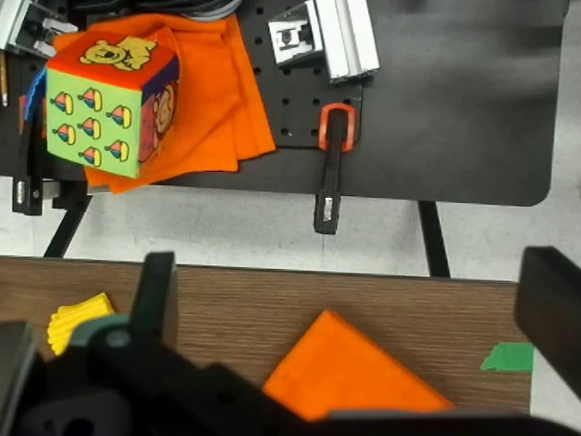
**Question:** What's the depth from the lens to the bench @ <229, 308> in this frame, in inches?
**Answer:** 22.8 inches.

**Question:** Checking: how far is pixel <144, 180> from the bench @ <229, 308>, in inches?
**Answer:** 5.6 inches.

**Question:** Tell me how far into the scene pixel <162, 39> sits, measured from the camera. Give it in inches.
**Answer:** 21.4 inches.

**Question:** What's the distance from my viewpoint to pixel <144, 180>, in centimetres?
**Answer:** 57.1 centimetres.

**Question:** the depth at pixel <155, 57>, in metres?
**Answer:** 0.495 metres.

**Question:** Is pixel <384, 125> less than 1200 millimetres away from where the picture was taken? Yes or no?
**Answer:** Yes.

